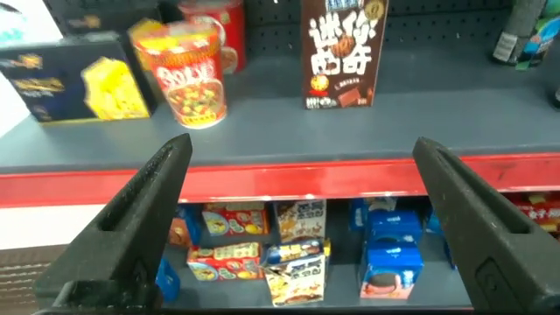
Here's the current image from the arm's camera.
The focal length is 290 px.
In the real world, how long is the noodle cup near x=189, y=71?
12.6 cm.
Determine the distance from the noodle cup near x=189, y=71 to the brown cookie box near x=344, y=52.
17.3 cm.
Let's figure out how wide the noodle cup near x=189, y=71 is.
7.5 cm.
